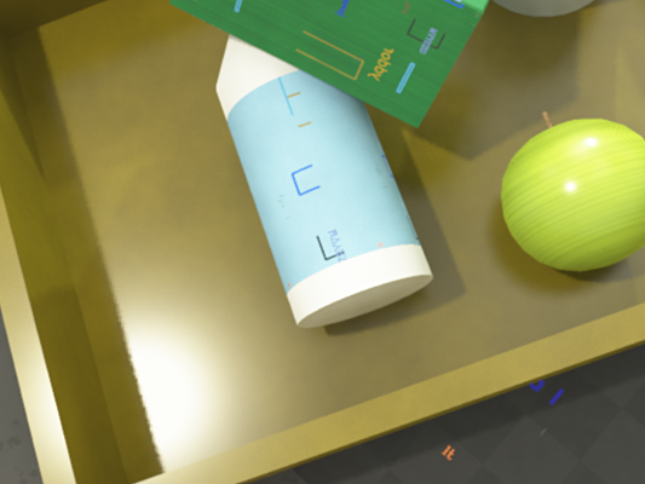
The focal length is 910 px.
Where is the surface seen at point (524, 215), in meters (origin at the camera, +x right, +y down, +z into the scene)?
(0.091, -0.012, 0.417)

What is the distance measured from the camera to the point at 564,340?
1.274ft

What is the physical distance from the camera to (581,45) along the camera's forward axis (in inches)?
19.29

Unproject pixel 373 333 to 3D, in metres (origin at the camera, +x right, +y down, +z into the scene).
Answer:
(0.026, 0.047, 0.469)

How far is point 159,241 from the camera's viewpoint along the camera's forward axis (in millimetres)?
491

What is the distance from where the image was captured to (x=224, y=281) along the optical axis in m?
0.483

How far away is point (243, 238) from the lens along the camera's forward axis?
0.487 meters

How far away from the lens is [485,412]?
458mm

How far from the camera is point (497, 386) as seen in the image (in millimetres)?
387

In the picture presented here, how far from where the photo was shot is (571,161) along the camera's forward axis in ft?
1.324

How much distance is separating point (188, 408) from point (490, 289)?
16.6 cm

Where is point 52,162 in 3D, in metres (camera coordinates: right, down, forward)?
(-0.153, -0.045, 0.508)

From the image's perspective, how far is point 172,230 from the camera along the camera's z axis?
0.492 meters
